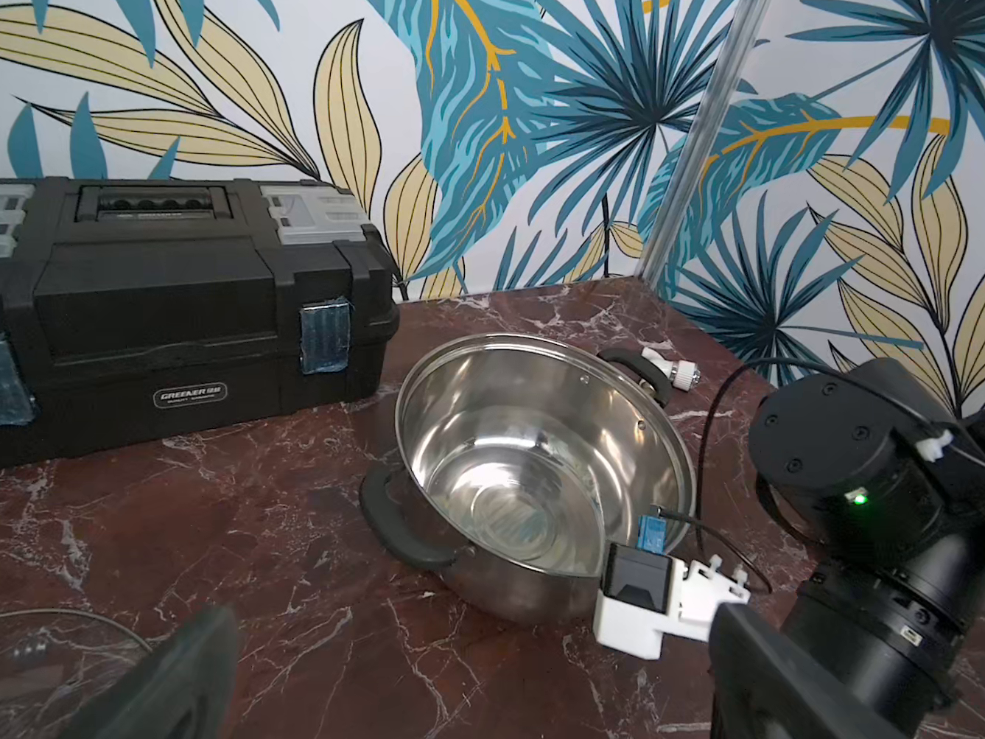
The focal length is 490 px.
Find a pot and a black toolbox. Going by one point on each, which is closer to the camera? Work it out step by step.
Pot: at (544, 451), depth ≈ 55.6 cm
Black toolbox: at (38, 319), depth ≈ 36.4 cm
Comparison: 36.4 < 55.6
Answer: black toolbox
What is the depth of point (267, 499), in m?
0.46
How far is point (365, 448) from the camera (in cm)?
52.8
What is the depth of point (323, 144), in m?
0.62
